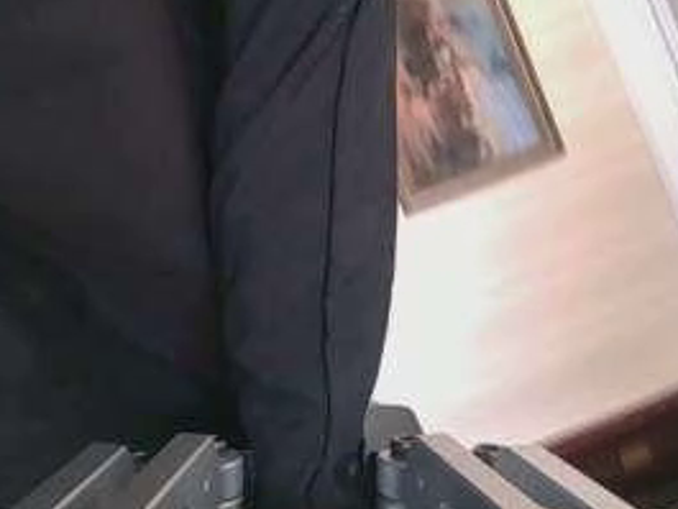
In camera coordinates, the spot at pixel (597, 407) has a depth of 3.82 m.
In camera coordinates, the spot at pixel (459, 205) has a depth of 3.70 m.
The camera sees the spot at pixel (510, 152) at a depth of 3.68 m.
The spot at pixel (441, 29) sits 3.60 m from the camera.
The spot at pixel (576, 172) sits 3.72 m from the camera.
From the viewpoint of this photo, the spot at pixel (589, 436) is 3.71 m away.
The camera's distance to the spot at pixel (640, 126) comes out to 3.72 m.
